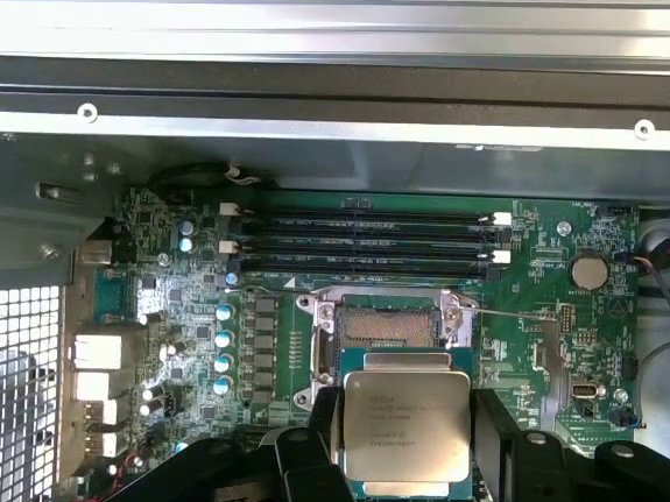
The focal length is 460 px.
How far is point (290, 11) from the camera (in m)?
0.28
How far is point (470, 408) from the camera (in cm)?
13.8
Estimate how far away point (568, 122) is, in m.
0.11
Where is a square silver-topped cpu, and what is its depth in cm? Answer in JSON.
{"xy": [408, 422], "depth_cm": 13.7}
